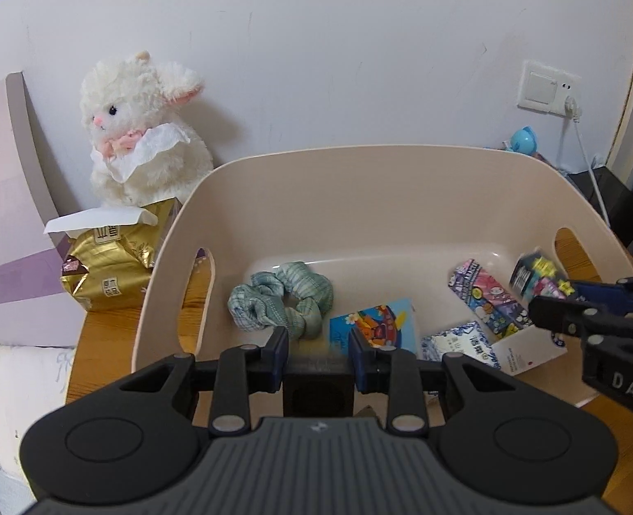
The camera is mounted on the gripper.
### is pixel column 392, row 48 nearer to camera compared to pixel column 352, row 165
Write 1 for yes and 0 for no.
0

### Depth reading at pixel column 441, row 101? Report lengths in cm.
39.9 cm

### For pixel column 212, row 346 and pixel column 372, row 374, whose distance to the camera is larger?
Pixel column 212, row 346

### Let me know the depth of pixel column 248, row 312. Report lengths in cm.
22.1 cm

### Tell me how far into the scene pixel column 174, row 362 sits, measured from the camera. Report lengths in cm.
8.7 cm

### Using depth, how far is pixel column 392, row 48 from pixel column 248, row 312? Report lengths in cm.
37.6 cm

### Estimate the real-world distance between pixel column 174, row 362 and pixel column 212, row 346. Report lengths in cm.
12.0 cm

